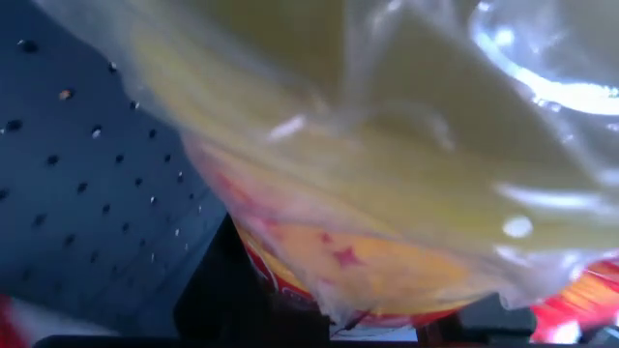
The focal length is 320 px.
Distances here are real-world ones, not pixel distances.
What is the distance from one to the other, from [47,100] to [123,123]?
0.127ft

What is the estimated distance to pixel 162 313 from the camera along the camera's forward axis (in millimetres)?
270

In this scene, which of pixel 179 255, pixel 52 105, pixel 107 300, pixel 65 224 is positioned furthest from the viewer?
pixel 179 255

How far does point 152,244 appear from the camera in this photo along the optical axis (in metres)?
0.24

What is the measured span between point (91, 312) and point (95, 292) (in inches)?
0.71

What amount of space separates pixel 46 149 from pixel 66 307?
11.5cm

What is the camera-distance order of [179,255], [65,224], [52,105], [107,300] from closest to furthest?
1. [52,105]
2. [65,224]
3. [107,300]
4. [179,255]

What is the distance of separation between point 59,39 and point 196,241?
19.6 centimetres

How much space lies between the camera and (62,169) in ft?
0.52

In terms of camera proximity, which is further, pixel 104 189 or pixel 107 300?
pixel 107 300

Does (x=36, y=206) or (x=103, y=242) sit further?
(x=103, y=242)

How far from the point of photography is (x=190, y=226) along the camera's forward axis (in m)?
0.27

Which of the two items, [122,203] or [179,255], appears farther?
[179,255]

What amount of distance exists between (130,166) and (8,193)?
0.06 meters

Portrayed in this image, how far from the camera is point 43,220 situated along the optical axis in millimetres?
163

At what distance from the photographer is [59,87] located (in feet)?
0.46

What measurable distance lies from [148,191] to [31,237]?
6.6 cm

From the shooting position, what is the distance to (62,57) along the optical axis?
13.5 cm

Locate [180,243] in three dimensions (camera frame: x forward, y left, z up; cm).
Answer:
(26.8, 11.2, -5.5)

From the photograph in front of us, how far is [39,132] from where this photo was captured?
14.1 cm

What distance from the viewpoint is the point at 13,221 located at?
0.493 ft

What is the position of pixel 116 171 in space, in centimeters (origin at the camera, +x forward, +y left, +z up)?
(18.5, 11.6, 0.4)

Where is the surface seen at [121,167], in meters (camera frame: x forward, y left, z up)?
(0.187, 0.114, 0.007)
